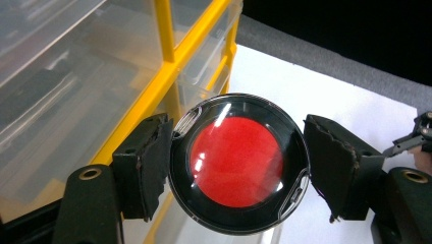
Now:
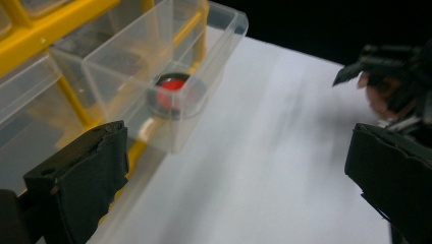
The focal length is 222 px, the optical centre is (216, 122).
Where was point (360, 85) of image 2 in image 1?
[410, 152]
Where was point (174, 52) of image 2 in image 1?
hidden
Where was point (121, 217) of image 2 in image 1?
out of view
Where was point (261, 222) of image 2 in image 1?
out of view
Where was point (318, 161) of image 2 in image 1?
[351, 224]
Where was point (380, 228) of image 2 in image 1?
out of view
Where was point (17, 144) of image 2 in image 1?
out of view
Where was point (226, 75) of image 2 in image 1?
hidden
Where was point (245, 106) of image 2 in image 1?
hidden
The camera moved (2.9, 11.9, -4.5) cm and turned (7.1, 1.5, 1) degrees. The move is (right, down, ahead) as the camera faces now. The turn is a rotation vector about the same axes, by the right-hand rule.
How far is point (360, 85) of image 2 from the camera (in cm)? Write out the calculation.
In image 1: (410, 152)
Lens distortion: small
Corrected for the turn = (410, 152) rotated by (-7.1, -1.5, -1) degrees = (405, 176)
Shift in y = 176 - 85 = 91 px
Pixels from centre = 176 - 122 = 54 px
Depth = (focal length · move down - pixels from centre · move ahead) / shift = (222 · 11.9 - 54 · (-4.5)) / 91 = (2641.8 - (-243)) / 91 = 2884.8 / 91 = 31.7 cm
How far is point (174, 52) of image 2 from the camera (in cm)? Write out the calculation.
In image 1: hidden, so can't triangulate
Depth ≈ 24.4 cm
